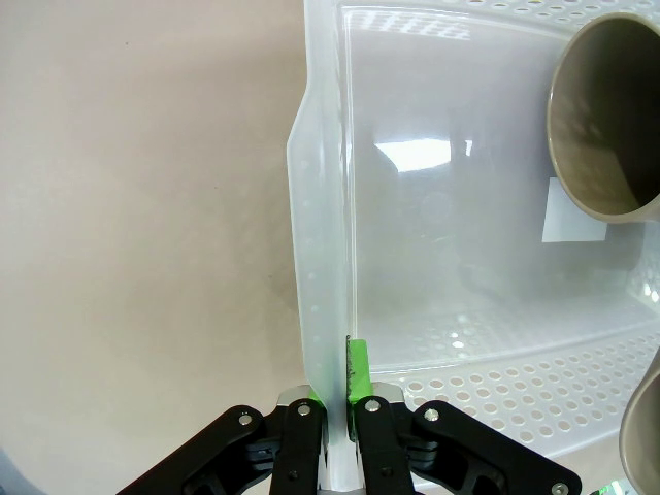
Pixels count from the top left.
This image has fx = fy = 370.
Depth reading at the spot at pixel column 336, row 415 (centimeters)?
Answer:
11
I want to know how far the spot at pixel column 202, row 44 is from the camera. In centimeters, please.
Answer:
15
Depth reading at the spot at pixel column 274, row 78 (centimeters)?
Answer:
16
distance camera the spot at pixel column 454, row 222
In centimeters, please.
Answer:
18
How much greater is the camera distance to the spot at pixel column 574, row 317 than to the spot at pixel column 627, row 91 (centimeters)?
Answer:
5
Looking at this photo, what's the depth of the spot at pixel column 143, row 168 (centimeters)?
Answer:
17
